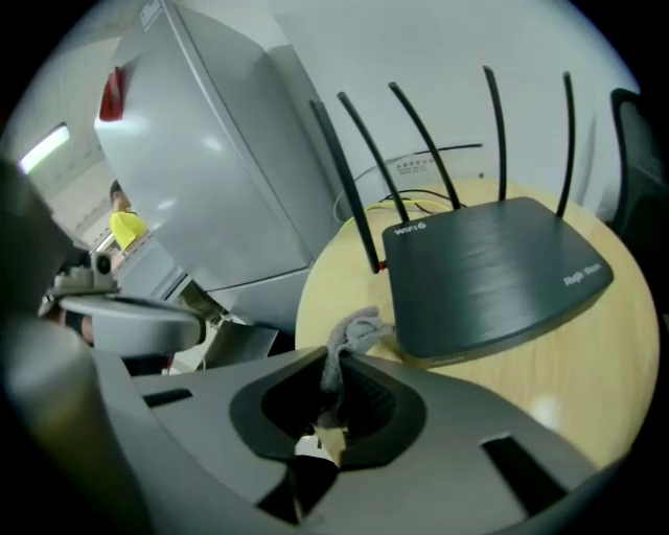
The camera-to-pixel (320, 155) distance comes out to 63.0 centimetres.
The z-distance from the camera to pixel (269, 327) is 65.5 centimetres.
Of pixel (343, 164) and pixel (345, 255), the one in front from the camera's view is pixel (343, 164).
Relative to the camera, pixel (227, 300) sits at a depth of 55.4 centimetres.
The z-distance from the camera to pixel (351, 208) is 15.8 centimetres.
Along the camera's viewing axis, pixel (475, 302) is 9.7 centimetres out.
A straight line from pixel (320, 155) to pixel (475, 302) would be 77.2 centimetres long.
